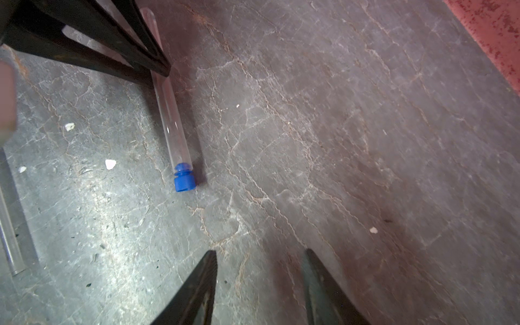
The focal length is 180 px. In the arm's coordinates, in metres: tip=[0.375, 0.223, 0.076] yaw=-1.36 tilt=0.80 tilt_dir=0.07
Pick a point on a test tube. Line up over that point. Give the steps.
Test tube: at (174, 132)
Spot straight below the gripper: (247, 249)
Error right in the image ≈ -0.071 m
Error up in the image ≈ 0.093 m
Image right, in the arm's axes = (cos(yaw), sin(yaw)) = (cos(-1.36), sin(-1.36)) = (0.209, -0.978)
Image up, in the arm's axes = (-sin(yaw), cos(yaw)) = (0.978, 0.209)
Move = error right × image right + error up × image up = -0.071 × (0.209, -0.978) + 0.093 × (0.978, 0.209) = (0.076, 0.089) m
Target = tip + move = (0.375, 0.223) + (0.076, 0.089) = (0.451, 0.312) m
Length of the move = √(0.076² + 0.089²) = 0.117 m
Already lined up (within 0.02 m)? 0.117 ≥ 0.02, so no
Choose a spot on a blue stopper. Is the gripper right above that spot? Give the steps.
Blue stopper: at (185, 179)
Spot straight below the gripper: (247, 249)
Error right in the image ≈ -0.054 m
Error up in the image ≈ 0.049 m
Image right, in the arm's axes = (cos(yaw), sin(yaw)) = (cos(-1.36), sin(-1.36)) = (0.209, -0.978)
Image up, in the arm's axes = (-sin(yaw), cos(yaw)) = (0.978, 0.209)
Move = error right × image right + error up × image up = -0.054 × (0.209, -0.978) + 0.049 × (0.978, 0.209) = (0.037, 0.063) m
Target = tip + move = (0.375, 0.223) + (0.037, 0.063) = (0.412, 0.286) m
Length of the move = √(0.037² + 0.063²) = 0.073 m
Lined up (within 0.02 m)? 0.073 ≥ 0.02, so no
